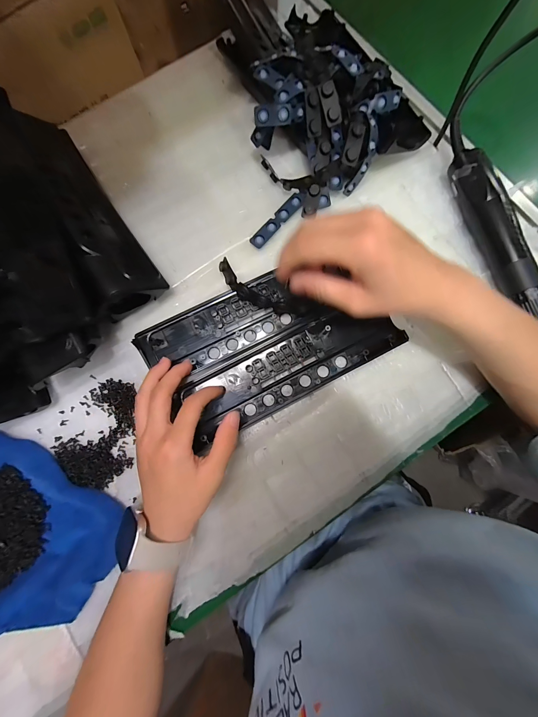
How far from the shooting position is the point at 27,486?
288 millimetres

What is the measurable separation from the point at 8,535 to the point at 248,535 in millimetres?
228

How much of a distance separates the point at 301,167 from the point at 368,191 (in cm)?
8.8

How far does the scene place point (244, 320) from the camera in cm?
31.6

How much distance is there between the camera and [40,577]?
27.1cm

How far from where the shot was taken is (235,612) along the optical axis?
43.1 centimetres

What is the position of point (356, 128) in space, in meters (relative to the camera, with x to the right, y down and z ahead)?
(0.090, -0.238, 0.293)

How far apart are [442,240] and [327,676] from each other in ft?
1.34

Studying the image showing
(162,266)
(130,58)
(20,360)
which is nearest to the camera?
(20,360)

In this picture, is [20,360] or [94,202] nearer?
[20,360]

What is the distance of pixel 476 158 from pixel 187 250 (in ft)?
1.10

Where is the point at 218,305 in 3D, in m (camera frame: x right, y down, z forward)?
(-0.056, -0.059, 0.312)

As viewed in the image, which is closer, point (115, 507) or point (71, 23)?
point (115, 507)

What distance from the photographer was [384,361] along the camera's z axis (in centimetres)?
30.5

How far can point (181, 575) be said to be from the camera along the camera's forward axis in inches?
10.92

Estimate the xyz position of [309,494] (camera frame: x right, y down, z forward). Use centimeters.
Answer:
(4.1, 13.8, 28.6)

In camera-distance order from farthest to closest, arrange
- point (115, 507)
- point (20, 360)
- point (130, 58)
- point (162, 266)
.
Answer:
point (130, 58)
point (162, 266)
point (115, 507)
point (20, 360)

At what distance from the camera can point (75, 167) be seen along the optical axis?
0.31 m

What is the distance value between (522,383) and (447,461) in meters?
0.99

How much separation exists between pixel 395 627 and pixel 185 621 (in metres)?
0.20

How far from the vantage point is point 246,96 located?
37.4 centimetres

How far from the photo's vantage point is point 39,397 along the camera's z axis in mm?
288

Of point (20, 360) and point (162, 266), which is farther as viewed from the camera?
point (162, 266)
